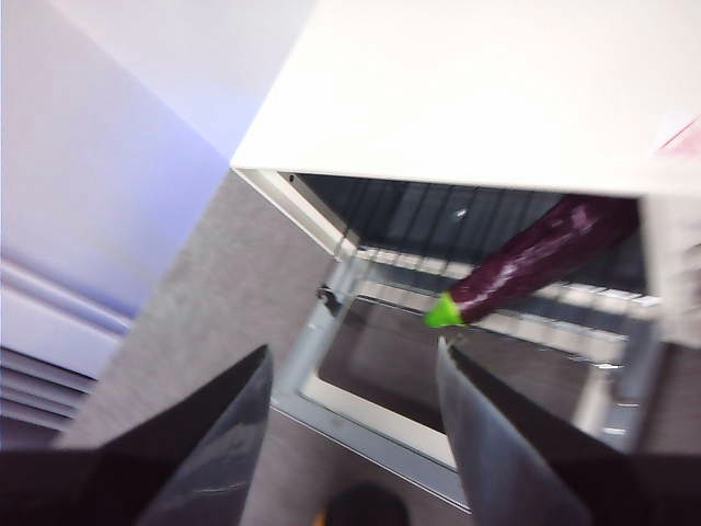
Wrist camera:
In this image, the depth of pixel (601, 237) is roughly 0.30 m.
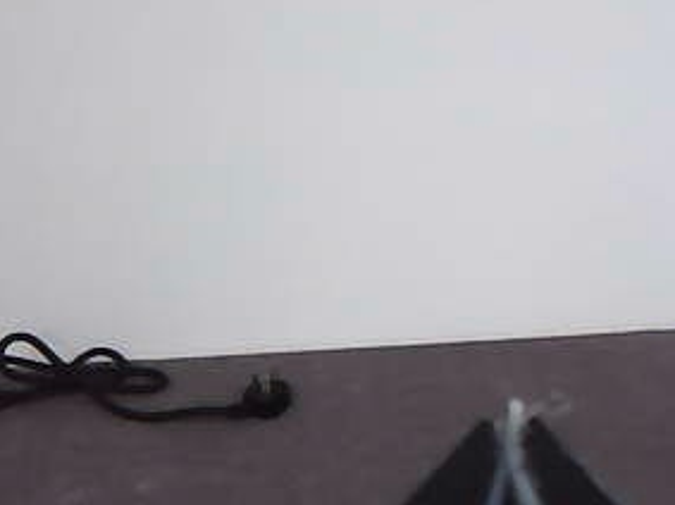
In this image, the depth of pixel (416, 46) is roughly 0.86 m.
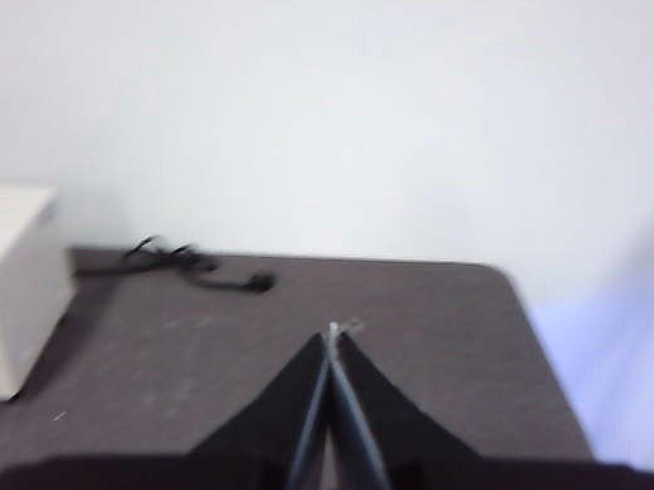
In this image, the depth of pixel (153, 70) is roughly 0.84 m.
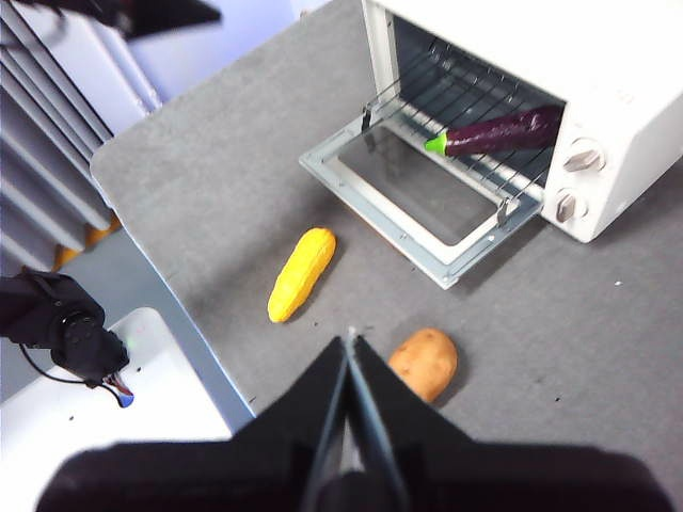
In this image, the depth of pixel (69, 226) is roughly 1.62 m.
